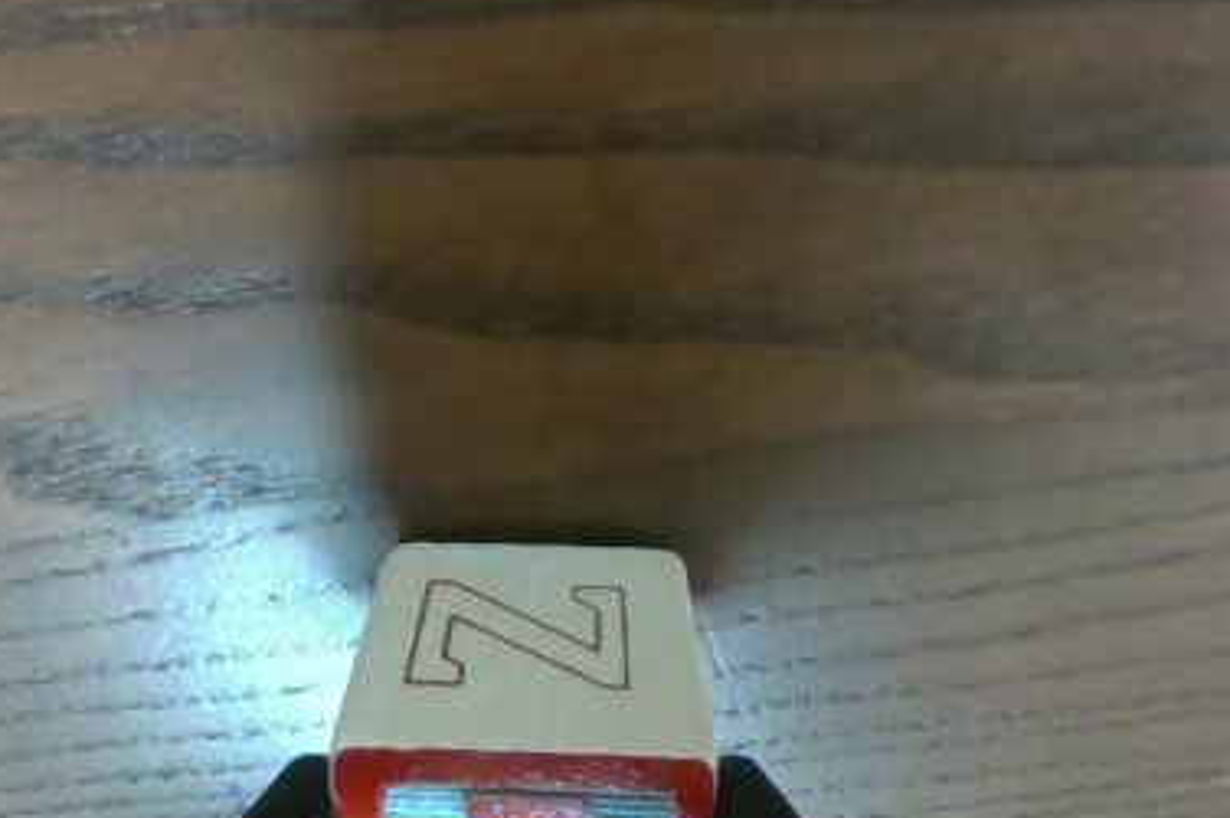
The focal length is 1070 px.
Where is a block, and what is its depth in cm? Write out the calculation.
Pixel: (521, 760)
Edge pixels: (332, 782), (711, 782)
Apparent size = 711 - 332 = 379 px
True size ~ 2.9 cm
Distance = focal length * true size / apparent size = 1070 * 2.9 / 379 = 8.2 cm
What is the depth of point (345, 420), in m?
0.106
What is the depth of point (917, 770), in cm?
11.8
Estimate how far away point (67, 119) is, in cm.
9.7
